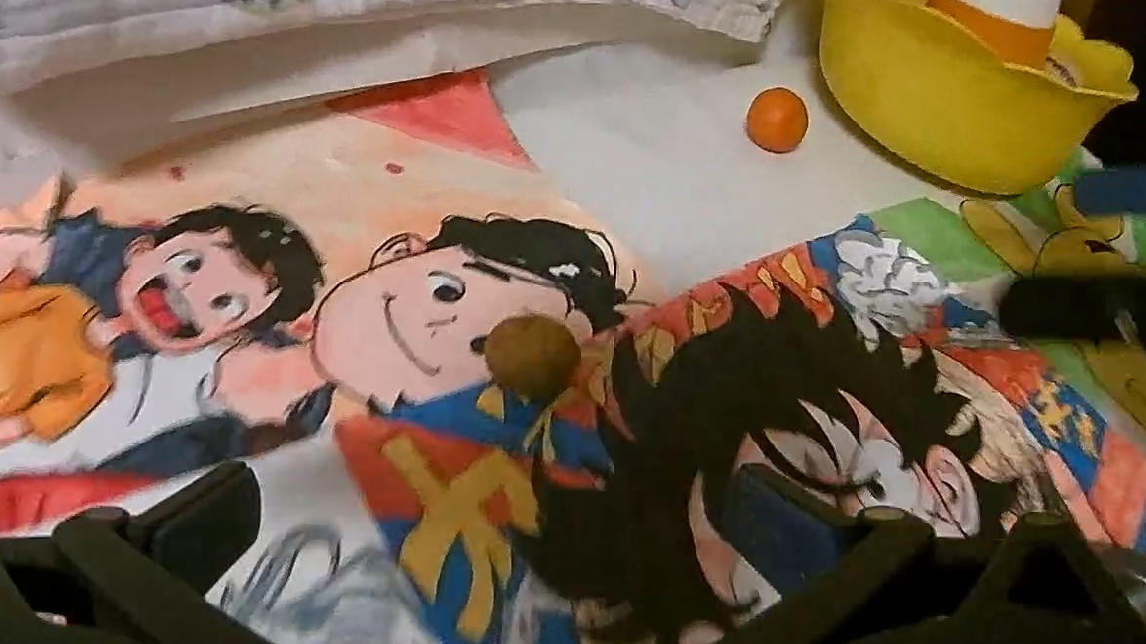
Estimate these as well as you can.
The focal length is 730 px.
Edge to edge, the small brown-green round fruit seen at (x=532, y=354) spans 0.030 meters.
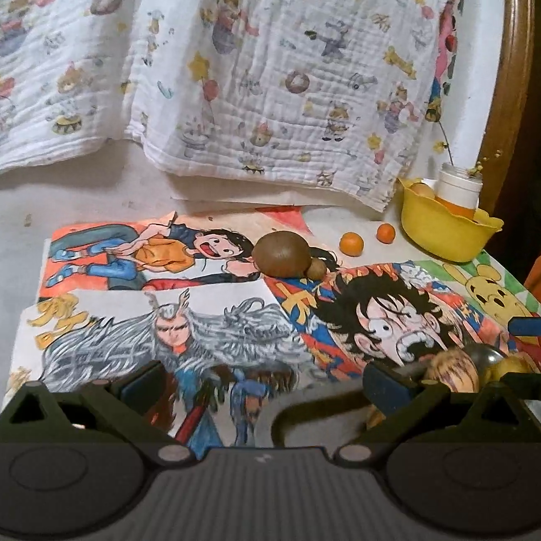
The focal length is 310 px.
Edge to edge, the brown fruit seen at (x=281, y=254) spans 0.067 meters.
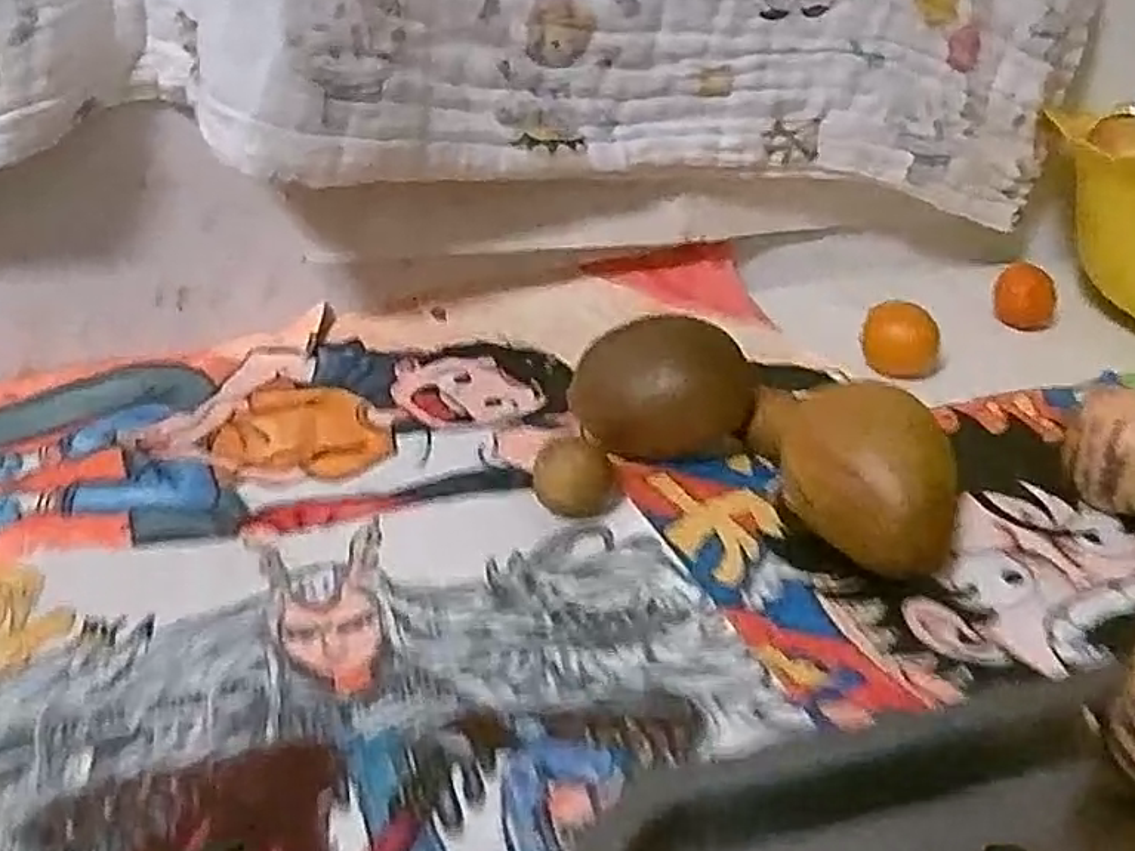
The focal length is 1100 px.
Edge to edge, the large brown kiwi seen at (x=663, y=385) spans 0.068 meters.
